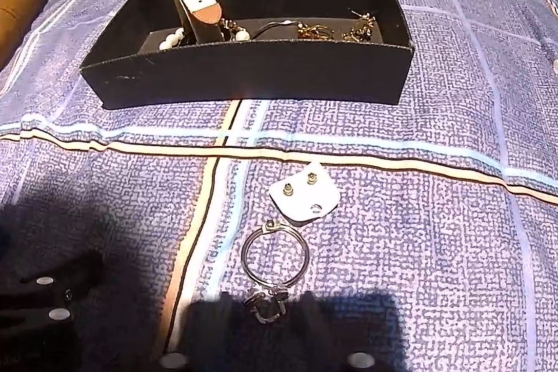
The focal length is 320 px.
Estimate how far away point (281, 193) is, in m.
0.15
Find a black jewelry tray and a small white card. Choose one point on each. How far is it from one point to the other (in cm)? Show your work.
Black jewelry tray: pixel (126, 69), depth ~ 16.0 cm
Small white card: pixel (303, 196), depth ~ 14.4 cm
Difference across the image ~ 12.7 cm
Depth difference = 16.0 - 14.4 = 1.6 cm
Distance = sqrt(difference across the image**2 + depth difference**2) = sqrt(12.7**2 + 1.6**2) = 12.8 cm
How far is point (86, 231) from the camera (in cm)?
15.3
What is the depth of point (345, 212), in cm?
13.9
